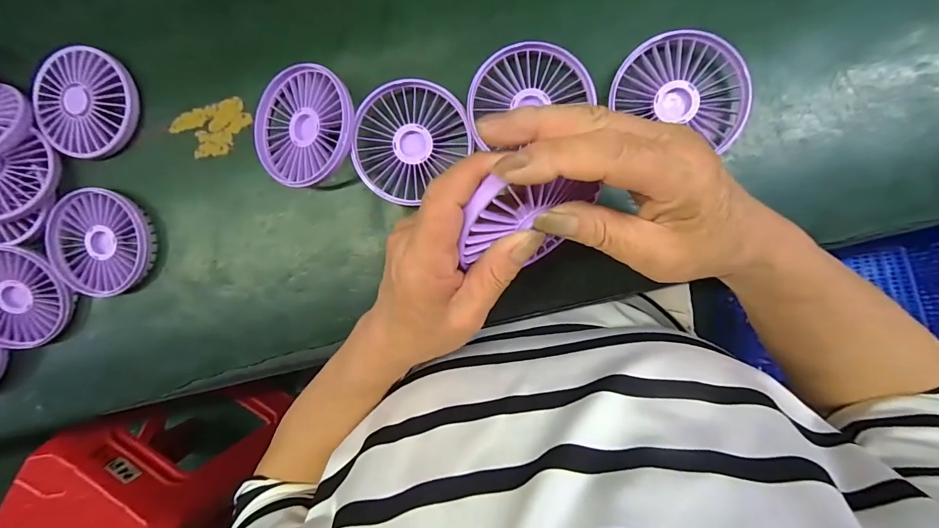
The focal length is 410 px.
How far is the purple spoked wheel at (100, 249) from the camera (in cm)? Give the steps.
Edge pixels: (44, 242), (156, 243)
Physical size ≈ 9.6 cm
Apparent size = √((156 − 44)² + (243 − 242)²) = 112 px
Distance = focal length × physical size ÷ apparent size = 410 × 9.6 ÷ 112 = 35.1 cm
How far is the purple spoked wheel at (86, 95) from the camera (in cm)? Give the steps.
Edge pixels: (86, 45), (86, 159)
Physical size ≈ 9.4 cm
Apparent size = 159 − 45 = 114 px
Distance = focal length × physical size ÷ apparent size = 410 × 9.4 ÷ 114 = 33.8 cm
